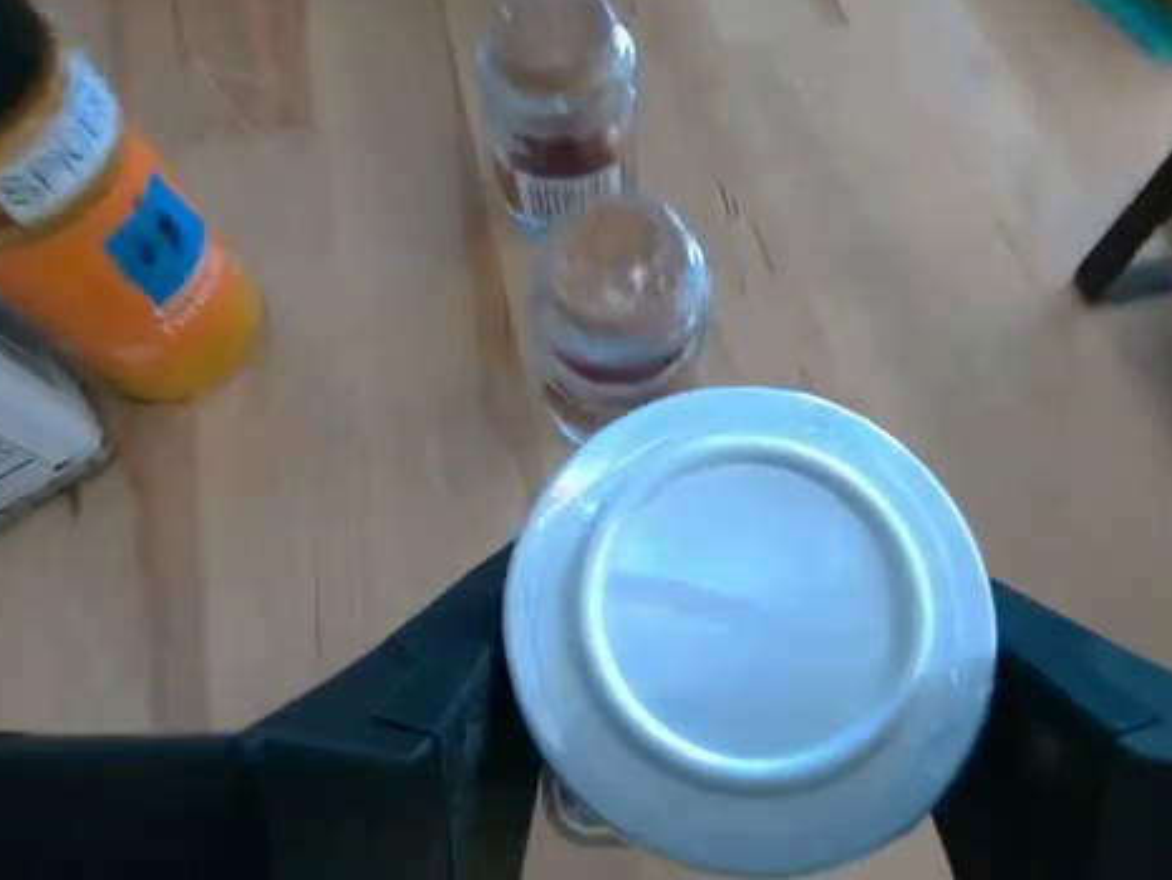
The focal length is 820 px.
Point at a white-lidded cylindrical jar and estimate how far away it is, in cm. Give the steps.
Position in the image: (752, 634)
Opposite edges: (502, 631), (996, 631)
Apparent size = 996 − 502 = 494 px
Physical size ≈ 4.5 cm
Depth = focal length × physical size ÷ apparent size = 820 × 4.5 ÷ 494 = 7.5 cm
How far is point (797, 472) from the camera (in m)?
0.08
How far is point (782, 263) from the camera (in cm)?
24.3
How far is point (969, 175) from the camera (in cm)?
25.8
